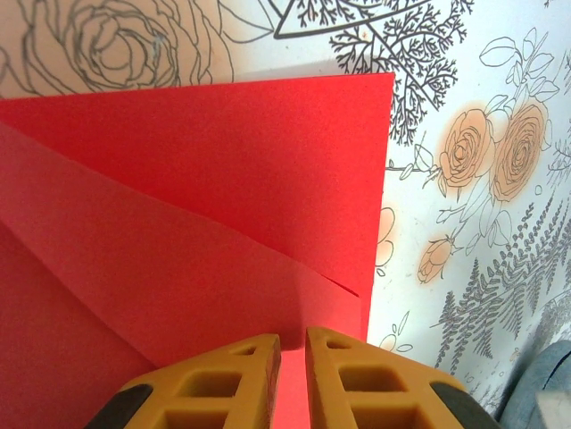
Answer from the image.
Can you see whether point column 293, row 317 or the paper at column 223, row 179 is farther from the camera?
=> Point column 293, row 317.
From the camera, how far is point column 287, row 68?
=> Approximately 6.9 cm.
I wonder if point column 302, row 412 is further away from the camera than point column 151, row 233. Write 1 for yes and 0 for no.
=> 1
Between point column 475, row 411 and point column 318, row 261, what's closest to the camera?
=> Point column 475, row 411.
Say the depth of point column 68, row 373.
=> Approximately 6.2 cm.
